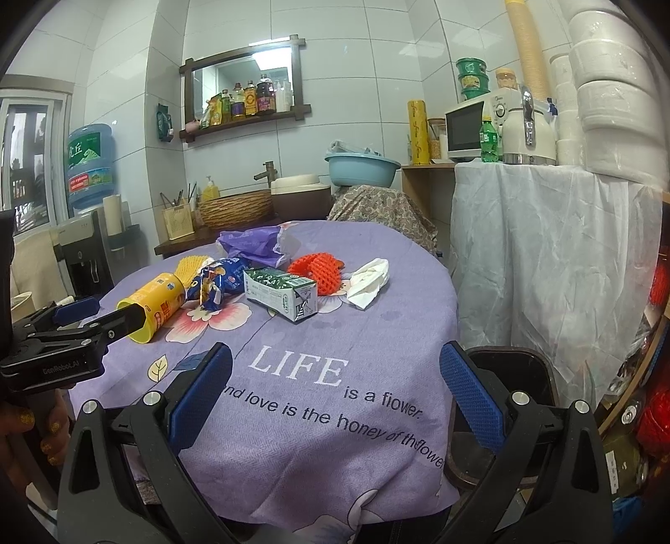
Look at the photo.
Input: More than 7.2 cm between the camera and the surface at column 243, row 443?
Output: Yes.
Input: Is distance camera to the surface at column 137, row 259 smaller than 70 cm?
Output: No.
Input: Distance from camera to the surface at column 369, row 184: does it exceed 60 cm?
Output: Yes.
